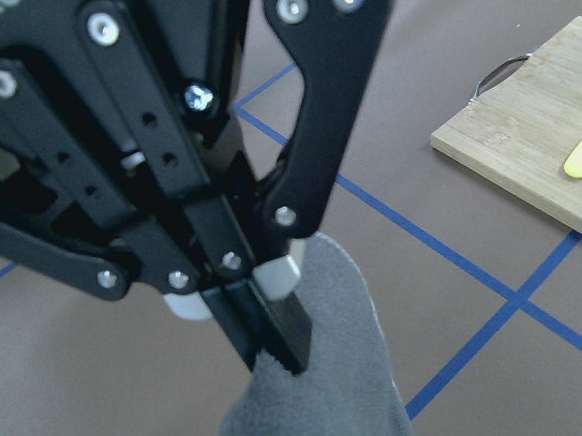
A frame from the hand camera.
the depth at pixel <288, 330>?

Maybe 0.151 m.

distance from camera to pixel <36, 6>?

I'd estimate 0.099 m.

Depth to pixel <359, 80>, please.

It's roughly 0.100 m from the lens.

Check: pixel <474, 370> nearer than 0.8 m to camera?

yes

What is the distance between pixel <359, 80> and pixel <288, 330>, measured point to point?

It's about 0.082 m.

Say the depth of pixel <397, 225>.

Approximately 0.454 m.

